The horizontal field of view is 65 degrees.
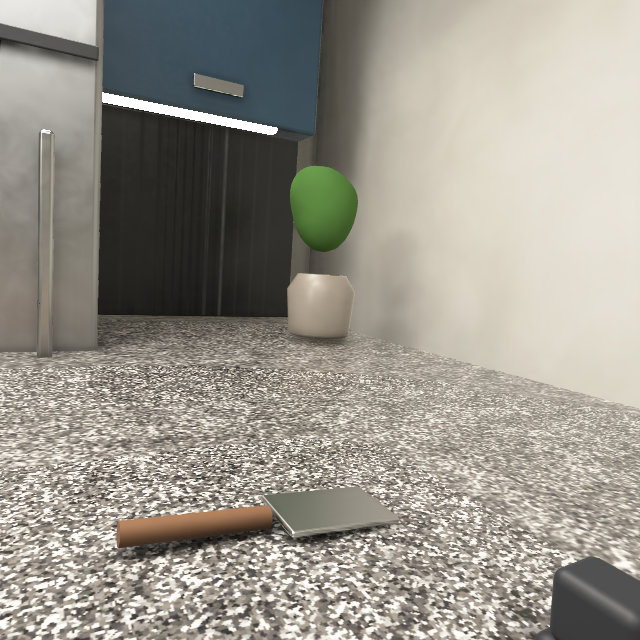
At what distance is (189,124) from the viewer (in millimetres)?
1540

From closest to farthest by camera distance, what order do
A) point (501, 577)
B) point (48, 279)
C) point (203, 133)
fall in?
1. point (501, 577)
2. point (48, 279)
3. point (203, 133)

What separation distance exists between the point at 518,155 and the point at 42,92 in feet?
3.40

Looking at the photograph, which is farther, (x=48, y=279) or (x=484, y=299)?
(x=484, y=299)

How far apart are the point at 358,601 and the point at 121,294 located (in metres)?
1.39

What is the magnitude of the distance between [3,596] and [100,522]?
8.4 centimetres

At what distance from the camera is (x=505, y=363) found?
4.174ft

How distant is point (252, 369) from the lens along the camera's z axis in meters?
0.90

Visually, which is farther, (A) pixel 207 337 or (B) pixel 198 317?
(B) pixel 198 317

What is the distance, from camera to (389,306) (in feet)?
5.62

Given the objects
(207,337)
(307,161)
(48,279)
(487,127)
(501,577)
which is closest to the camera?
(501,577)

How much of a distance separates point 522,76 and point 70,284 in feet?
3.72

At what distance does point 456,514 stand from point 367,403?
0.33 m

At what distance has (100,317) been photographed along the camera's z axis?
151.1cm

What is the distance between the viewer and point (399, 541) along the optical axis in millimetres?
354

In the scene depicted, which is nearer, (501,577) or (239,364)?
(501,577)

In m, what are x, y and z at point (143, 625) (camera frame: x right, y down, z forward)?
(-0.090, 0.155, 0.257)

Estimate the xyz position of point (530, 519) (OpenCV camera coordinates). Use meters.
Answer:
(0.166, 0.157, 0.399)

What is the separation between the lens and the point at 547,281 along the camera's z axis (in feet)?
3.83

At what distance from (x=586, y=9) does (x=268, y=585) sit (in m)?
1.29

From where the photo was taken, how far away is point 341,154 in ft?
6.61

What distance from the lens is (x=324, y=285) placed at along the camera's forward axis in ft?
4.14

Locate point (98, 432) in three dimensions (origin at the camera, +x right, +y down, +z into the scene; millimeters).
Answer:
(-233, 118, 532)
